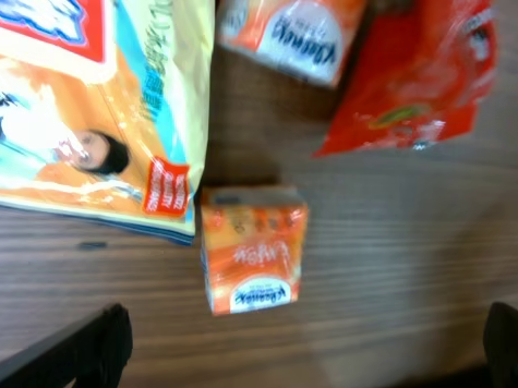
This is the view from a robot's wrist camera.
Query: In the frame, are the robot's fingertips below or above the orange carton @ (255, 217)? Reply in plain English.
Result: The robot's fingertips appear below the orange carton @ (255, 217) in the frame.
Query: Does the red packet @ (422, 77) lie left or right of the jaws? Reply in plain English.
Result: Relative to the gripper, the red packet @ (422, 77) is on the right.
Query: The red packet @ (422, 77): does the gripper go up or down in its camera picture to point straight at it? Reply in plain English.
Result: For pointing at the red packet @ (422, 77), the required shift in the wrist image is up.
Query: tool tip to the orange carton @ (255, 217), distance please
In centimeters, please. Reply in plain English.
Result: Right now, the orange carton @ (255, 217) is 8.6 centimetres from the gripper tips.
